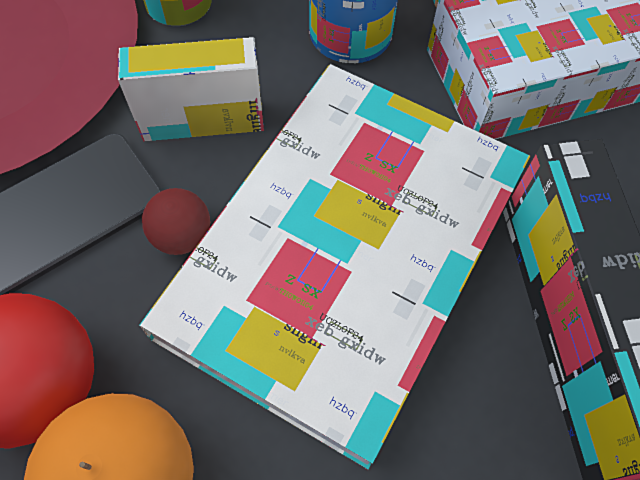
At what distance from the camera does the book @ <339, 261> appear? In centimetres, please. Answer: It's 39.7 cm away.
At what distance from the camera does the ball @ <175, 221> appear? In centimetres, please. Answer: It's 39.5 cm away.
At what distance from the camera does the box @ <192, 88> appear? In centimetres, please. Answer: It's 42.2 cm away.
At what distance from the camera does the spot at <87, 27> appear? In centimetres, please. Answer: It's 50.3 cm away.
